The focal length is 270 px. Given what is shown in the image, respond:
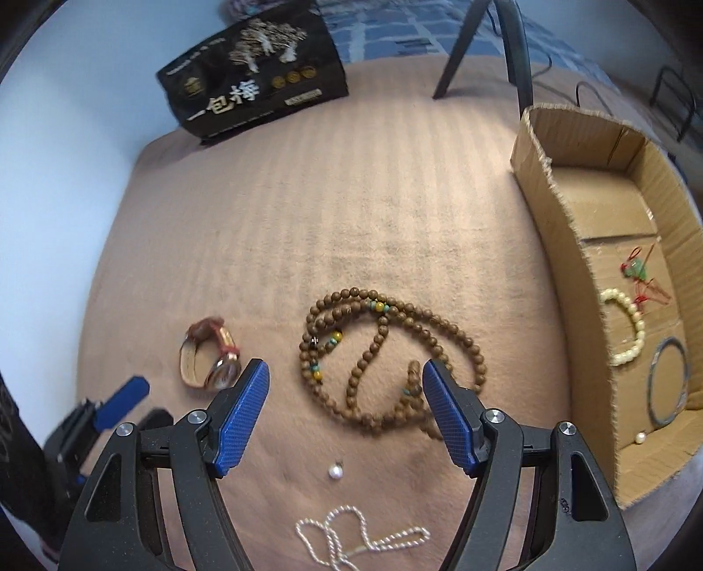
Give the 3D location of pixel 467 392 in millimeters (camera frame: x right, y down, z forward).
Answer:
(45, 37, 88)

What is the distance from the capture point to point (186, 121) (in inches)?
10.94

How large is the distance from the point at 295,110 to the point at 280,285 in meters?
0.251

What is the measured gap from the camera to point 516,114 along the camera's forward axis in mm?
207

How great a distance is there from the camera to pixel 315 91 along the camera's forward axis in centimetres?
27.1

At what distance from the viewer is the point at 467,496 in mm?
122

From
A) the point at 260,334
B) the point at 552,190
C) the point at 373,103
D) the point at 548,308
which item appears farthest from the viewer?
the point at 373,103

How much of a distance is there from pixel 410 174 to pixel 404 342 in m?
0.141

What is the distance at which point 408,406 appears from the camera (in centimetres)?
15.1

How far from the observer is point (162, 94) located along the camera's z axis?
16.23 inches

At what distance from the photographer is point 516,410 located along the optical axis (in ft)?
0.434

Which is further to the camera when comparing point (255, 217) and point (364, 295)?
point (255, 217)

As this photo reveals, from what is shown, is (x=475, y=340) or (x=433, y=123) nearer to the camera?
(x=475, y=340)

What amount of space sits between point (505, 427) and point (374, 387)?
0.344ft

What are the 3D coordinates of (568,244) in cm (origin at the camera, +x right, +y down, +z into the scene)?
(12.3, -2.6, 11.0)

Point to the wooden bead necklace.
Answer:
(364,364)

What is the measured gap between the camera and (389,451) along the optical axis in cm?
14.7

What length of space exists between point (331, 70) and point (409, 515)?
0.434 meters
